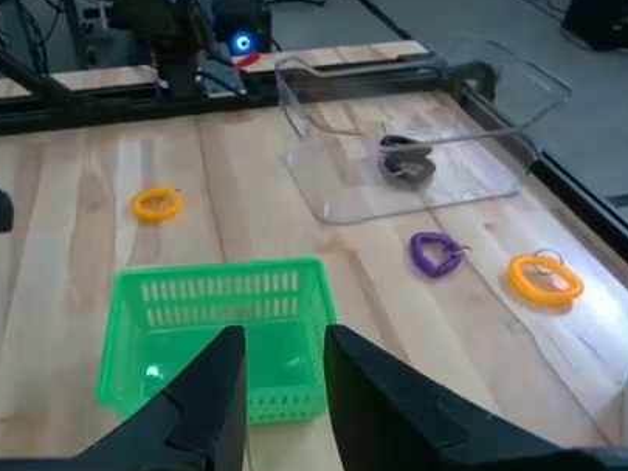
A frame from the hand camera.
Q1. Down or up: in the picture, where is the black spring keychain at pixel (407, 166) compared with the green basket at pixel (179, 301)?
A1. up

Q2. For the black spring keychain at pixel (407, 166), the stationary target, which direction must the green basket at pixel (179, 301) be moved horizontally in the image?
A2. right

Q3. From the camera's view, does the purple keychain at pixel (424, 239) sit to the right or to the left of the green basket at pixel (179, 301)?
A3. right

